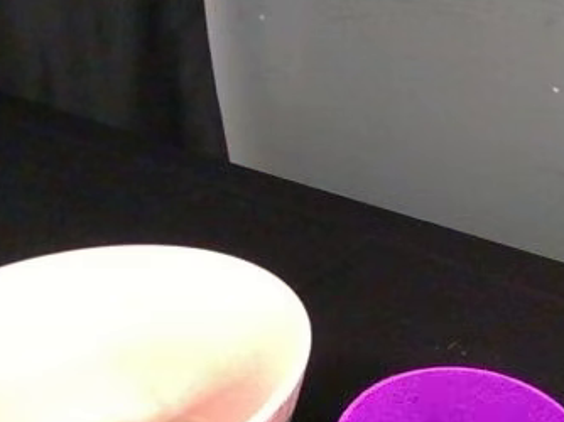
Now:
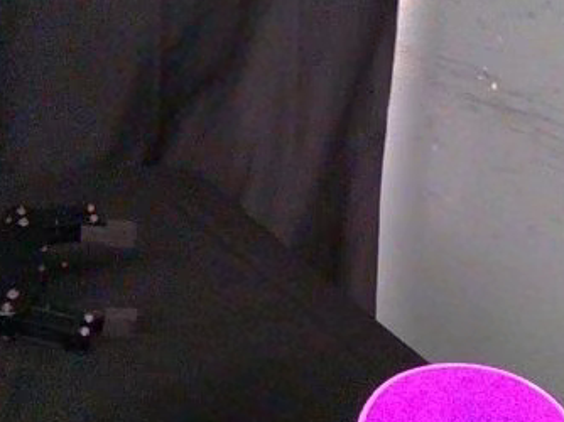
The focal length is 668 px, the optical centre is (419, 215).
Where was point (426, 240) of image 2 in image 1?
[275, 123]
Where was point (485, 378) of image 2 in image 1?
moved
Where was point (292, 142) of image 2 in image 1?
[95, 40]
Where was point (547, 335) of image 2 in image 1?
[427, 180]
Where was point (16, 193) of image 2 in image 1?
out of view
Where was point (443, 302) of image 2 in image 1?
[309, 185]
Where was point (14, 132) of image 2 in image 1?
out of view
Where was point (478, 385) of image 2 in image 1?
moved
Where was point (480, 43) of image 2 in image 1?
out of view
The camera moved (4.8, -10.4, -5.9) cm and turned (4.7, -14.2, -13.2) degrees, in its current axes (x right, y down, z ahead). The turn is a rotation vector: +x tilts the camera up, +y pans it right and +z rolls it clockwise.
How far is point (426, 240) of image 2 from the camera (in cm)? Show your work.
In image 1: (275, 123)
Lens distortion: small
Without the rotation = (275, 123) rotated by (-4.7, 14.2, 13.2) degrees = (460, 169)
Shift in y = 169 - 240 = -71 px
Pixels from centre = 169 - 215 = -46 px
Depth = (focal length * move down - pixels from centre * move ahead) / shift = (668 * (-10.4) - (-46) * (-5.9)) / (-71) = (-6947.2 - 271.4) / (-71) = -7218.6 / (-71) = 101.7 cm
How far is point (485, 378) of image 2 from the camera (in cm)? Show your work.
In image 1: it moved, so can't triangulate
Depth: about 15.6 cm
